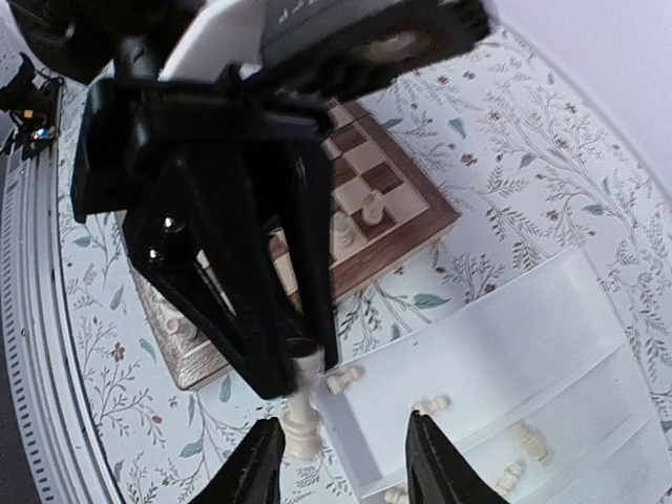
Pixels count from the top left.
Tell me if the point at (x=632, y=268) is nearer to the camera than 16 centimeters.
No
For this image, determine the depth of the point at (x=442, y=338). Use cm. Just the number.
28.9
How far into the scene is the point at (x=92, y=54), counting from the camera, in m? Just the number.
0.141
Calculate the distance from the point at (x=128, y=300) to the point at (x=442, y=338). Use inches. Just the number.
12.0
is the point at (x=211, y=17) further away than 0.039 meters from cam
Yes
